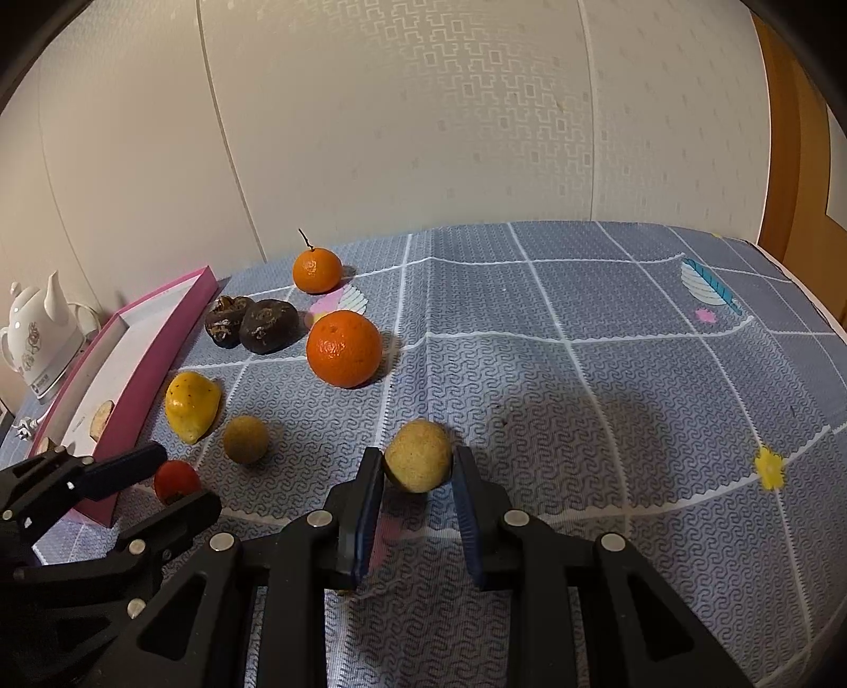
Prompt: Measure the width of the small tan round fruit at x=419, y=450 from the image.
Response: 2.3cm

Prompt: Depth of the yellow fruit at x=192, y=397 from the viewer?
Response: Estimated at 15.4cm.

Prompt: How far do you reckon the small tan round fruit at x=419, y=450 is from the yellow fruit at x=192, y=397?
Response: 13.6cm or so.

